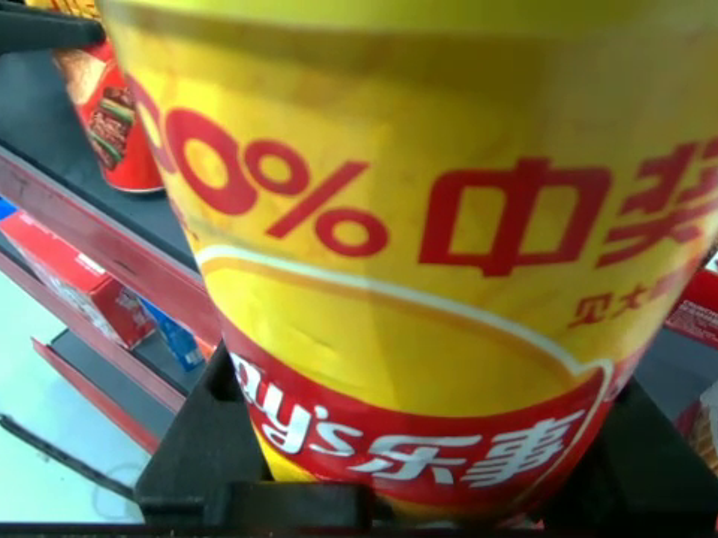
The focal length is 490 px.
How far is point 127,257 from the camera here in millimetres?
303

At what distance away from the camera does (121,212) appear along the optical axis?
319 millimetres

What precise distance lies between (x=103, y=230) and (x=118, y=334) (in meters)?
0.405

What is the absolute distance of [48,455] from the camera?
1.052 metres

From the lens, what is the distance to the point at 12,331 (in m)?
1.224

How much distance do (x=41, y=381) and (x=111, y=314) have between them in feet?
2.270

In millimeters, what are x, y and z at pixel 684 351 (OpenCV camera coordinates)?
(161, 41, 236)

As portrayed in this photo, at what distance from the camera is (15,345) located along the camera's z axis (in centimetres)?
120.0

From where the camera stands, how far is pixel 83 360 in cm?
101.9

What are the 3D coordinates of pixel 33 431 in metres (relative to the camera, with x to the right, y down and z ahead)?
(-0.714, 0.357, 1.074)

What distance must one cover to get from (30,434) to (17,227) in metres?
0.613

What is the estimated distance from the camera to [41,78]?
0.440 m

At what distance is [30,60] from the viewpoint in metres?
0.461

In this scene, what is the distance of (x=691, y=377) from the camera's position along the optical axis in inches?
8.97

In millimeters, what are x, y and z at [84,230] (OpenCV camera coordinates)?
(-182, -25, 325)
